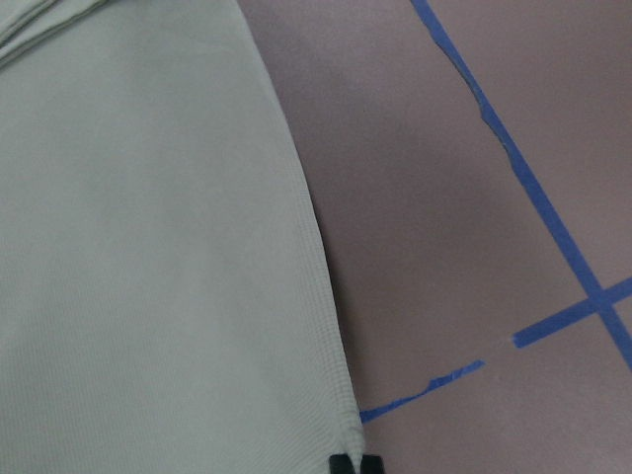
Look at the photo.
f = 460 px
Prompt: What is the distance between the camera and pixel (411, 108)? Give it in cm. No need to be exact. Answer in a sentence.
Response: Looking through the camera, pixel (411, 108) is about 31 centimetres away.

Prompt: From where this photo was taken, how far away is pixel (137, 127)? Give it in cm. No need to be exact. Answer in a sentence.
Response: The scene depth at pixel (137, 127) is 35 centimetres.

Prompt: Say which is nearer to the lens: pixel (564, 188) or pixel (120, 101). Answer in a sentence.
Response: Looking at pixel (564, 188) and pixel (120, 101), what sits nearer the lens is pixel (564, 188).

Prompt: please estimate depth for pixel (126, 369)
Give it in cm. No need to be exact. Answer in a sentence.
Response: Looking through the camera, pixel (126, 369) is about 31 centimetres away.

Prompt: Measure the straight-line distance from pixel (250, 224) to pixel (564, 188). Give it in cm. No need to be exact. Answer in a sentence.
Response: The distance separating pixel (250, 224) and pixel (564, 188) is roughly 21 centimetres.

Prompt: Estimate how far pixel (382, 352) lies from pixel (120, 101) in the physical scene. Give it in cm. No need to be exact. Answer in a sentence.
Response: From pixel (120, 101) to pixel (382, 352) it is 27 centimetres.

